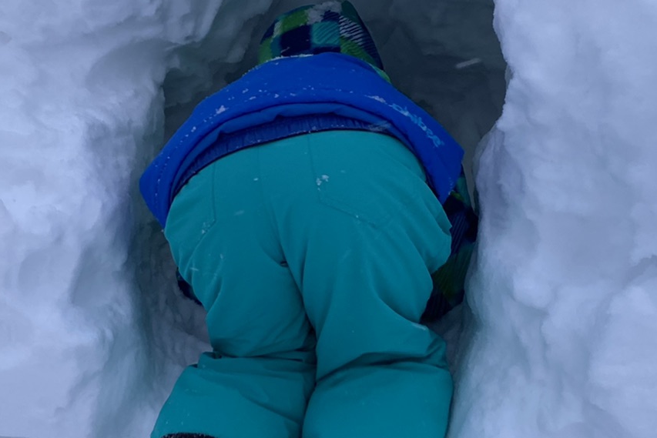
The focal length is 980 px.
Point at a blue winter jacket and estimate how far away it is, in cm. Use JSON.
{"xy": [293, 115], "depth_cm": 95.7}
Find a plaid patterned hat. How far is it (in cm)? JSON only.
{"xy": [320, 33], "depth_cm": 109.1}
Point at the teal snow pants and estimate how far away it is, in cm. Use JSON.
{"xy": [320, 321], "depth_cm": 94.1}
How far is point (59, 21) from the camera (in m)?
1.020
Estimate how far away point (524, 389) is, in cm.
90.4
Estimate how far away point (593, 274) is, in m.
0.863
